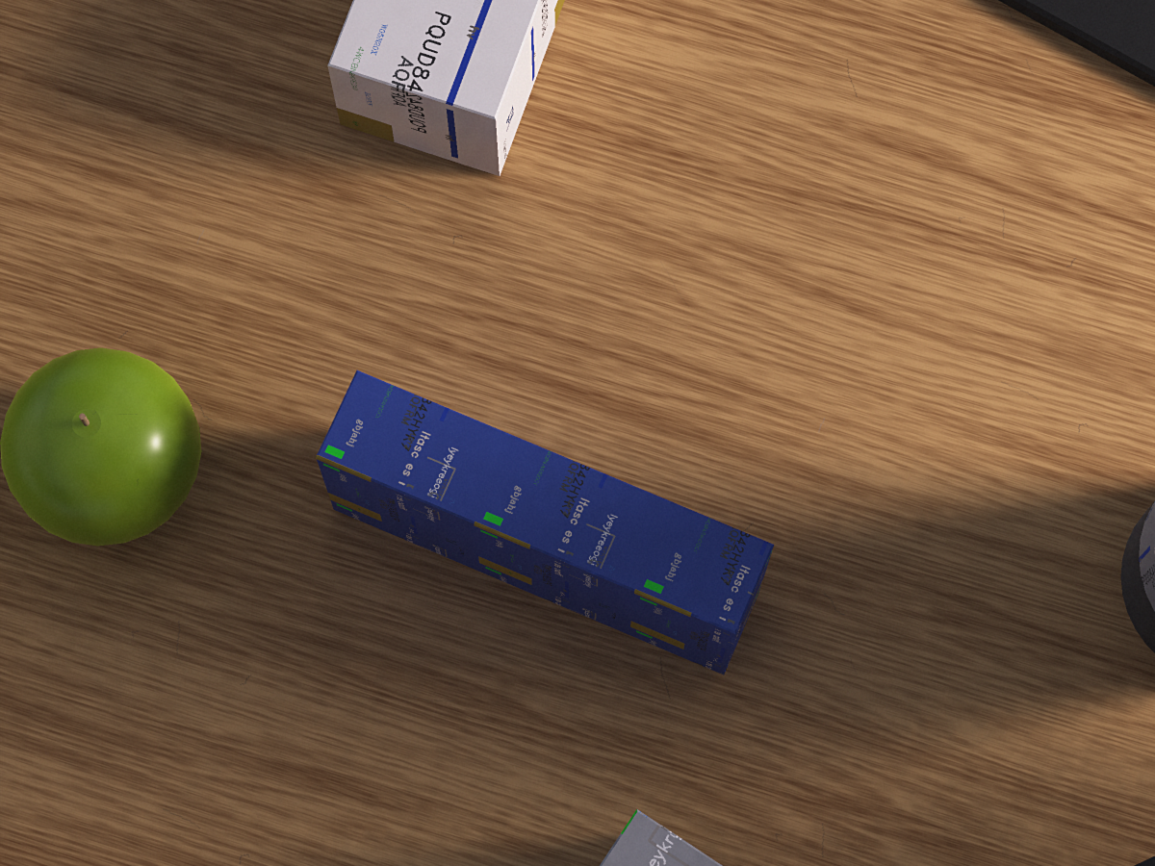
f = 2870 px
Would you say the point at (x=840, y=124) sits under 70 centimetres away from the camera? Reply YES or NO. NO
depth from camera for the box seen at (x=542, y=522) It's 111.8 centimetres away.
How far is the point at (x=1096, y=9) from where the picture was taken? 125.9 centimetres or so.
